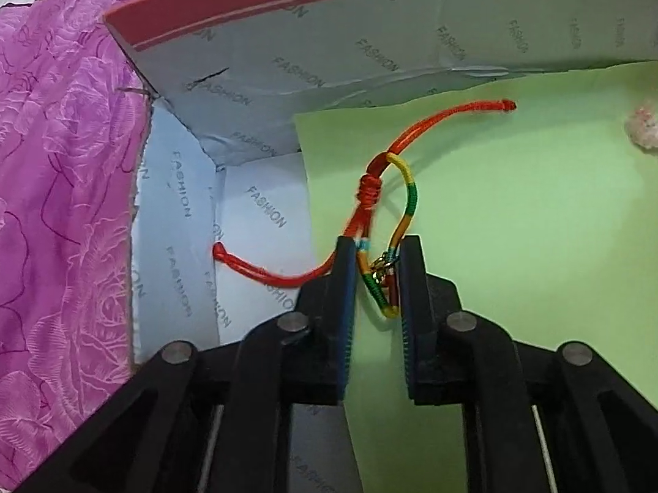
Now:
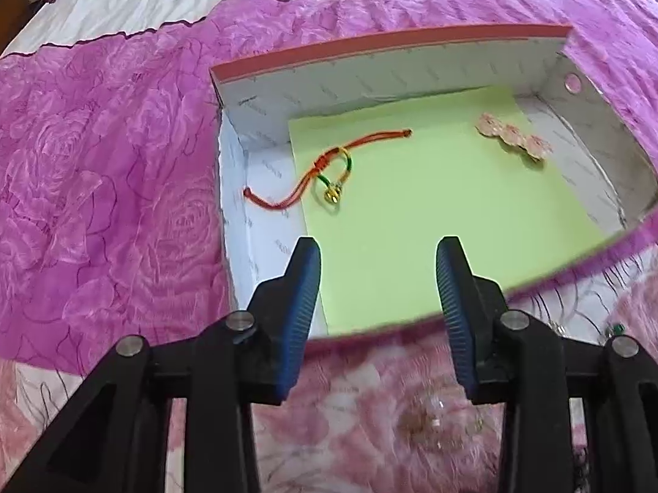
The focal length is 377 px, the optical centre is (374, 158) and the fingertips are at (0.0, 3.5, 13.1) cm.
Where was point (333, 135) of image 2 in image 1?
[383, 138]
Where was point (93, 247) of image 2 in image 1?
[4, 326]
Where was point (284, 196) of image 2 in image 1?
[285, 264]
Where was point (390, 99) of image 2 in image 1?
[493, 74]
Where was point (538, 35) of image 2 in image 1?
out of view
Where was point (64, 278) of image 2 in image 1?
out of view
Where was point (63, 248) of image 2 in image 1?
out of view
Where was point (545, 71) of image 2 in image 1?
out of view
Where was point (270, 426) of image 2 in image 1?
out of view
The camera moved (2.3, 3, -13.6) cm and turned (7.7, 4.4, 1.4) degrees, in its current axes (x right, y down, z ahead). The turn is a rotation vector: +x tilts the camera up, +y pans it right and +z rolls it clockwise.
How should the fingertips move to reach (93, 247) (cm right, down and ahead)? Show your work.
Same point in image 1: (4, 326)
Lens distortion: too large to triangulate
Depth by eye ≈ 20.8 cm
Right of the camera ≈ -19.9 cm
Down from the camera ≈ 6.4 cm
Offset = (right, down, depth) - fingertips = (-19.9, 6.4, 20.8) - (0.0, 3.5, 13.1) = (-19.9, 2.9, 7.7) cm
If I closed now, would that point be between the fingertips? no
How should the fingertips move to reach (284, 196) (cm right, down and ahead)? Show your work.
Same point in image 1: (285, 264)
Lens distortion: small
Without the rotation = (285, 264) rotated by (-7.7, -4.4, -1.4) degrees = (252, 327)
Disparity in y = 327 - 196 = 131 px
Pixels from centre = 327 - 158 = 169 px
Depth = (focal length × move down - pixels from centre × move ahead) / disparity = (377 × 3 - 169 × (-13.6)) / 131 = (1131 - (-2298.4)) / 131 = 3429.4 / 131 = 26.2 cm
Right of the camera ≈ -6.4 cm
Down from the camera ≈ 2.7 cm
Offset = (right, down, depth) - fingertips = (-6.4, 2.7, 26.2) - (0.0, 3.5, 13.1) = (-6.4, -0.8, 13.1) cm
If I closed now, would that point be between the fingertips? no
